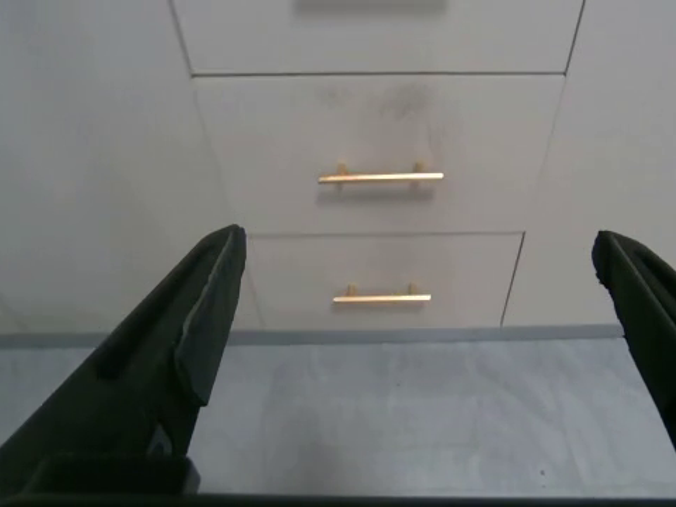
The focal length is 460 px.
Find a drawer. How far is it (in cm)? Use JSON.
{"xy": [248, 35], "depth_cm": 44.9}
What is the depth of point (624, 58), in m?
0.47
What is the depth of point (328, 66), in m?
0.47
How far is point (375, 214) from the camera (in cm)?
59.9
